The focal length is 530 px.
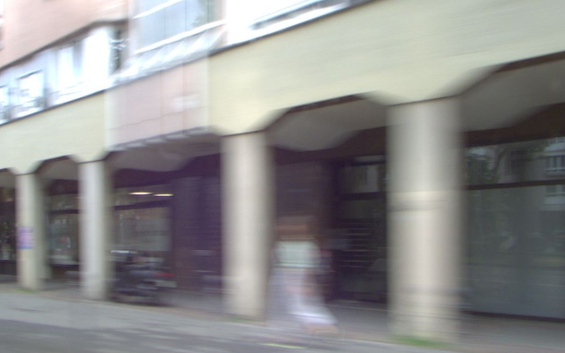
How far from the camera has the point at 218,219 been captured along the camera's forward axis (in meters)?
12.8

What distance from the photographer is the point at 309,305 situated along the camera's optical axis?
6.80 meters

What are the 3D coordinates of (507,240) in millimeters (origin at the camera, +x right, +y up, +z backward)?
(3752, -1057, -9316)

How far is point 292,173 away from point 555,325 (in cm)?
555

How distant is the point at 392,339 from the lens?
744 centimetres

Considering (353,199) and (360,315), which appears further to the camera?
(353,199)

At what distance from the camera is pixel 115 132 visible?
11274 mm

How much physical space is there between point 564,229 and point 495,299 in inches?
59.7

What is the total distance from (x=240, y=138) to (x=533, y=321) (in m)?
5.63

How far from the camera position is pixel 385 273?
522 inches

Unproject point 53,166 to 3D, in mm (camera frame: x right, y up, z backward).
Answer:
(-6198, 302, -13803)

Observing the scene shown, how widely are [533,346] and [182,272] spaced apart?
28.3 feet

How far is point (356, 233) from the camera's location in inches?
454

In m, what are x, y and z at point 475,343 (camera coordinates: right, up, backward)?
(2.55, -2.16, -7.19)

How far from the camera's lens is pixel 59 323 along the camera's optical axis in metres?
8.56

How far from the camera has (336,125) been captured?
33.1 feet

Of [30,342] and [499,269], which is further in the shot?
[499,269]

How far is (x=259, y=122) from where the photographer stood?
29.8ft

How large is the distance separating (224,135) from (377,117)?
299 centimetres

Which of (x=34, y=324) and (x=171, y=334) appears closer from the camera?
(x=171, y=334)

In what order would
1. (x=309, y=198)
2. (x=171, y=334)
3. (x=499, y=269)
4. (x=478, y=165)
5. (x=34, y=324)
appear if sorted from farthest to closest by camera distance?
(x=478, y=165)
(x=309, y=198)
(x=499, y=269)
(x=34, y=324)
(x=171, y=334)

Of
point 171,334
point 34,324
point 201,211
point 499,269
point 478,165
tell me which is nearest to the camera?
point 171,334

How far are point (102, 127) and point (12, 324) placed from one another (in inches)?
193
